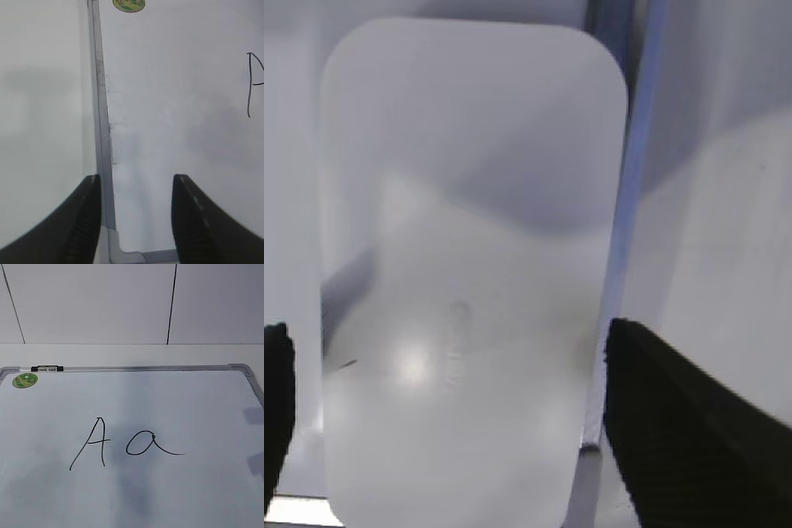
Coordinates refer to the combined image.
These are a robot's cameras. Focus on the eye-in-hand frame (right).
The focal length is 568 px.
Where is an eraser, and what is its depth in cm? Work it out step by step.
Location: (467, 272)
Opposite edges: (330, 278), (603, 278)
Size in the image = 603 − 330 = 273 px
True size ≈ 6.0 cm
Depth = focal length × true size ÷ size in the image = 568 × 6.0 ÷ 273 = 12.5 cm
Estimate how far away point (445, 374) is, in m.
0.131
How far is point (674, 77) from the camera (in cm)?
14.8
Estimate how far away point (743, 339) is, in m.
0.173
